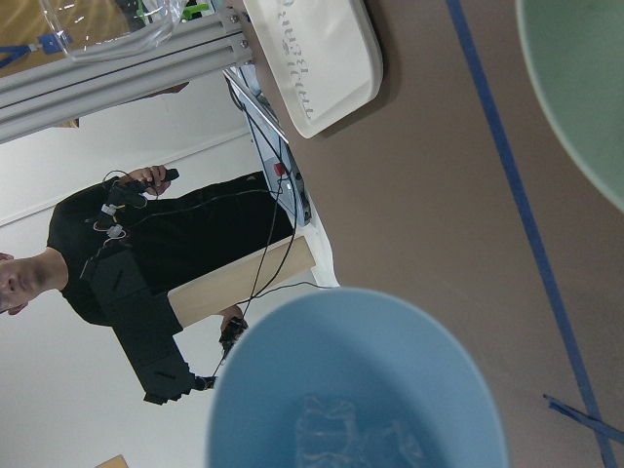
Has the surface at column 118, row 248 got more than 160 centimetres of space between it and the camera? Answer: No
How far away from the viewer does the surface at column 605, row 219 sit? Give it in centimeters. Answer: 20.4
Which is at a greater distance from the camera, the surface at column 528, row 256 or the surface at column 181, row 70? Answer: surface at column 181, row 70
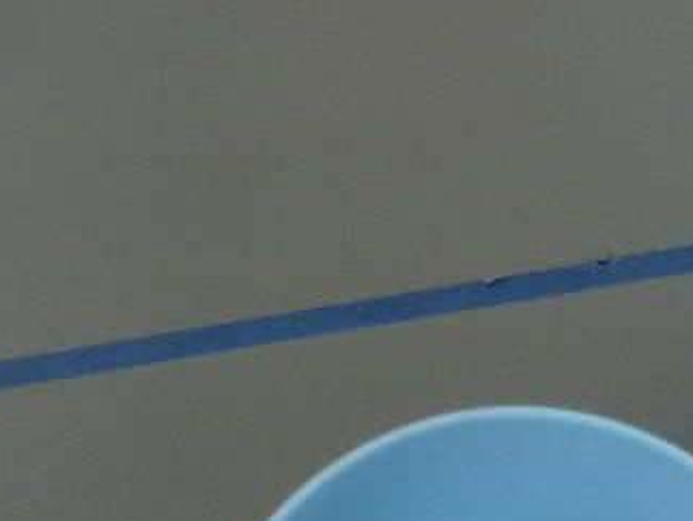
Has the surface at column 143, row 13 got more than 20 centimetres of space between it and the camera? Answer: Yes
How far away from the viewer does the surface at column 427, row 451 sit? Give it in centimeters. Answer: 13.7
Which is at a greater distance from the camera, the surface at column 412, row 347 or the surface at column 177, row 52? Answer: surface at column 177, row 52
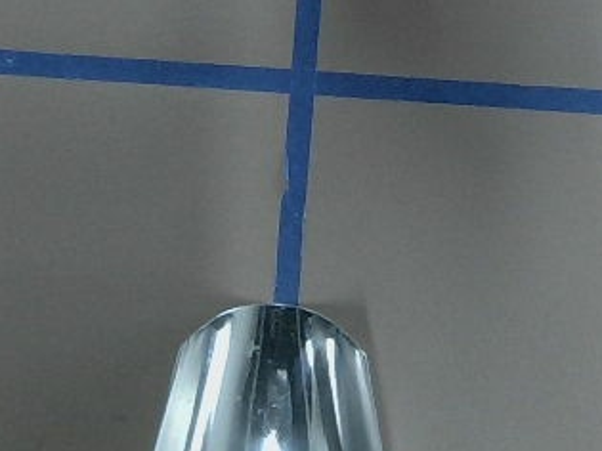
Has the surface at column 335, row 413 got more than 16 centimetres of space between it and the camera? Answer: Yes
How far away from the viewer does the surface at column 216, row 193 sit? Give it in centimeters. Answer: 35.7
